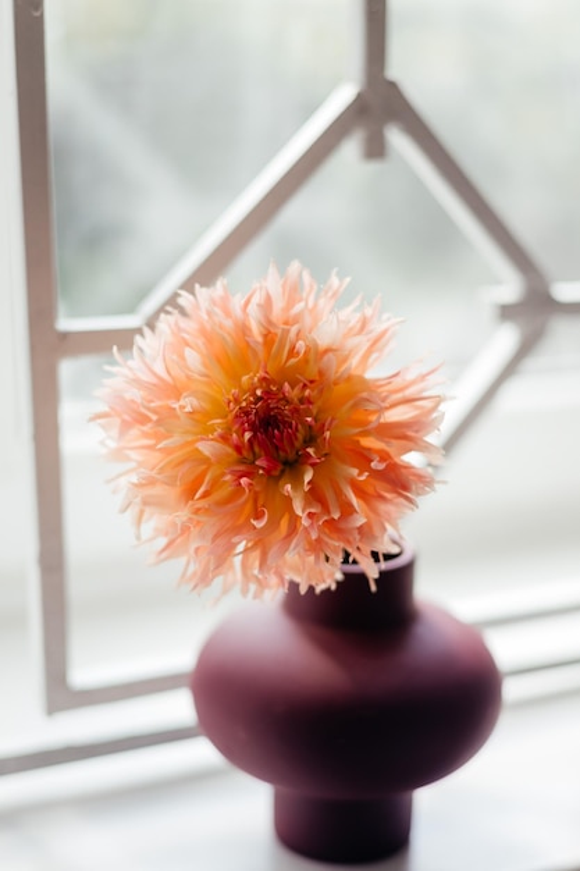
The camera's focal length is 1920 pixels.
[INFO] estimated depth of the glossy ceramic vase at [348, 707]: 82.1 cm
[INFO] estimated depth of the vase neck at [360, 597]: 84.1 cm
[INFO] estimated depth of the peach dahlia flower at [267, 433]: 76.5 cm
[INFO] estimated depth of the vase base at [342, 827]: 86.6 cm
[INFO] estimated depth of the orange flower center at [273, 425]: 76.7 cm
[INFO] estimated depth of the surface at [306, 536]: 76.8 cm
